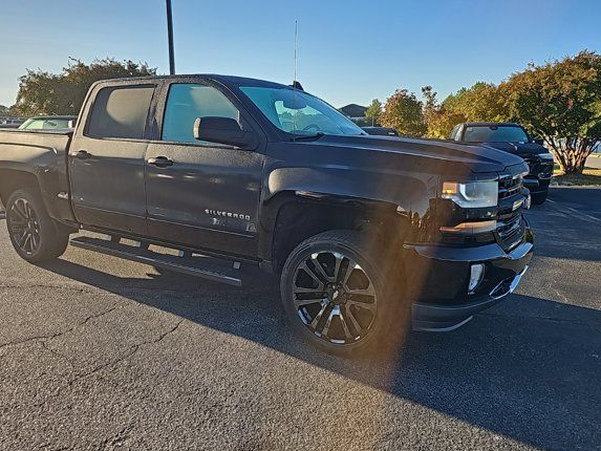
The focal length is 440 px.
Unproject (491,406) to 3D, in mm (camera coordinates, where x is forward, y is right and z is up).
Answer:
(2584, 1107, -1050)

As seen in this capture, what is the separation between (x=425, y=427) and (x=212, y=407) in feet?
3.85

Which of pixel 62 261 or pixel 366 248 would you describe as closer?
pixel 366 248

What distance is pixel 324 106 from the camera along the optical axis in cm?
447

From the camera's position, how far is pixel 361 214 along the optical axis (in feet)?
9.99

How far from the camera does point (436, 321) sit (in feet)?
9.10

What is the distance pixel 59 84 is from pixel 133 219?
26.0m

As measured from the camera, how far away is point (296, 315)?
10.7ft

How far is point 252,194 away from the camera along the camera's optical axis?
10.9 ft

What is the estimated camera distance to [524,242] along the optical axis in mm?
3361

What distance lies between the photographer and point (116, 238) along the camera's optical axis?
4.32 metres

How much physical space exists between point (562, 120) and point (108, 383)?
16168 mm

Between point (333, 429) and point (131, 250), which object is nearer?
point (333, 429)

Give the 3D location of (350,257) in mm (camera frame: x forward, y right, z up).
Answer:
(2984, 338, -215)

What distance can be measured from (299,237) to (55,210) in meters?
2.85

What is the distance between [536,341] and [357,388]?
63.3 inches

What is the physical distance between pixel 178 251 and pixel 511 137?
30.5 feet

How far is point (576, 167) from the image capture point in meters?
15.9

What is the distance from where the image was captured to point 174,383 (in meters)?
2.71

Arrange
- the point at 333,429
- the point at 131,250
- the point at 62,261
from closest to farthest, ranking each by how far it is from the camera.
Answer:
the point at 333,429, the point at 131,250, the point at 62,261

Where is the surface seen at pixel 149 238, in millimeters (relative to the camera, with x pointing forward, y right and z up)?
(4029, -1385, -120)

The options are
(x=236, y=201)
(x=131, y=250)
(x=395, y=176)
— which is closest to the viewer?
(x=395, y=176)

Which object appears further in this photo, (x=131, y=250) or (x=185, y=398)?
(x=131, y=250)
